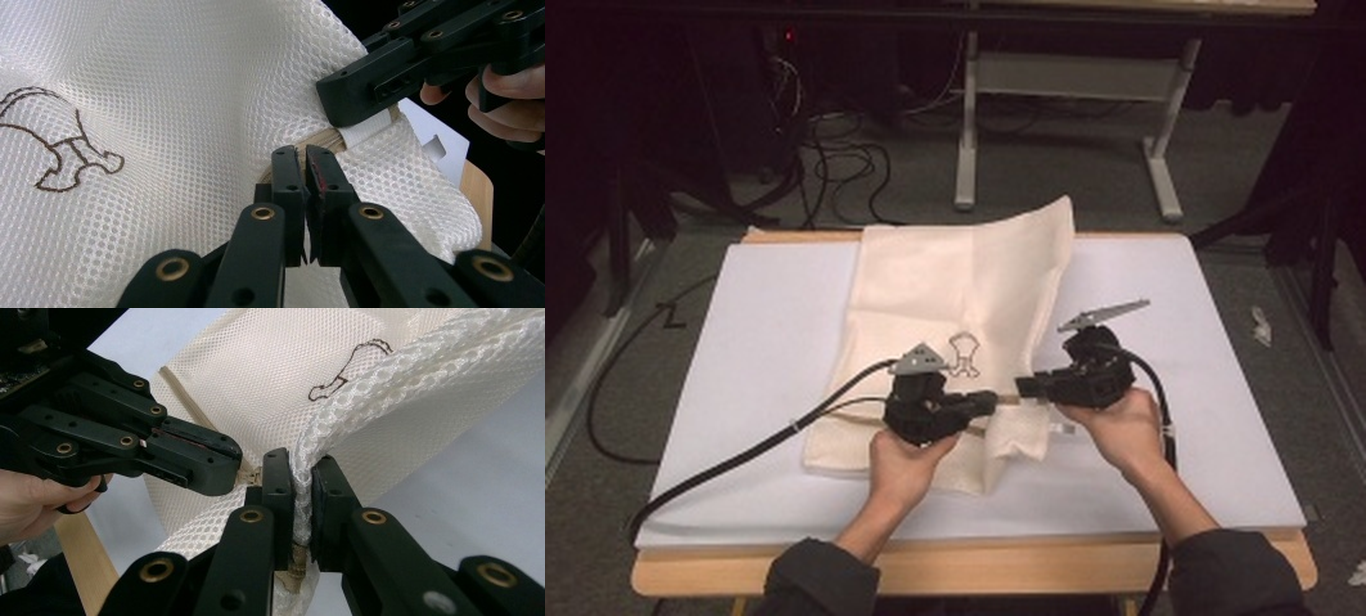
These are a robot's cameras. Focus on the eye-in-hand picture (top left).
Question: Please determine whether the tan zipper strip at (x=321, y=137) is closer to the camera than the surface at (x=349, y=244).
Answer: no

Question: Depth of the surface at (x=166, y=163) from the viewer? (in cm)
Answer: 17.9 centimeters

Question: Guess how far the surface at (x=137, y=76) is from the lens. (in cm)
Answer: 19.8 centimeters

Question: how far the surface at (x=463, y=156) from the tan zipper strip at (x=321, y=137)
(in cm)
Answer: 34.1 centimeters

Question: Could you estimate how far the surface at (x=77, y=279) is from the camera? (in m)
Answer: 0.124 meters

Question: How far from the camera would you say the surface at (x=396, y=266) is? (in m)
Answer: 0.053 meters

